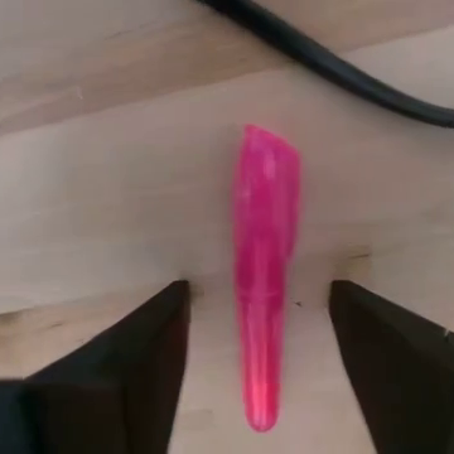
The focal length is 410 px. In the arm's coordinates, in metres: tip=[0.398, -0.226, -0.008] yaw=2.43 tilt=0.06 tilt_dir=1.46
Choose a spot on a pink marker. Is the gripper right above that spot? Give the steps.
Pink marker: pixel (264, 265)
Going straight down, the gripper lands at: (265, 301)
Offset right in the image: about -0.002 m
Offset up in the image: about 0.014 m
Image right, in the arm's axes = (cos(yaw), sin(yaw)) = (cos(2.43), sin(2.43)) = (-0.757, 0.653)
Image up, in the arm's axes = (-sin(yaw), cos(yaw)) = (-0.653, -0.757)
Move = offset right * image right + offset up * image up = -0.002 * (-0.757, 0.653) + 0.014 * (-0.653, -0.757) = (-0.008, -0.012) m
New position = tip + move = (0.398, -0.226) + (-0.008, -0.012) = (0.390, -0.238) m
Length of the move = sqrt((-0.008)^2 + (-0.012)^2) = 0.014 m
Lined up (within 0.02 m)? 0.014 < 0.02, so yes
